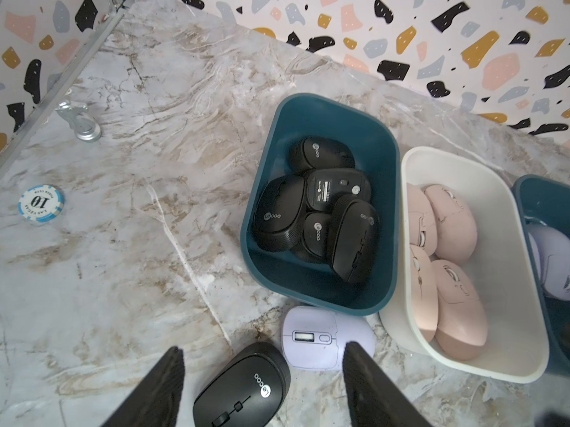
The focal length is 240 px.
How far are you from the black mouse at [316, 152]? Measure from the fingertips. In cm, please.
27.7 centimetres
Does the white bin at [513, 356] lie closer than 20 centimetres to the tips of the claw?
no
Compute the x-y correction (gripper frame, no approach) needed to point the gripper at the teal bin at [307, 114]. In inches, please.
2.6 inches right and 2.5 inches up
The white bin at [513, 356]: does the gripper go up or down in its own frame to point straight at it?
down
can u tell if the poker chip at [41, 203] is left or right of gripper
left
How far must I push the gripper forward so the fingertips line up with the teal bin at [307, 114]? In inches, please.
11.5 inches
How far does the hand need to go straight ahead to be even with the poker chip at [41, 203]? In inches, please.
7.2 inches
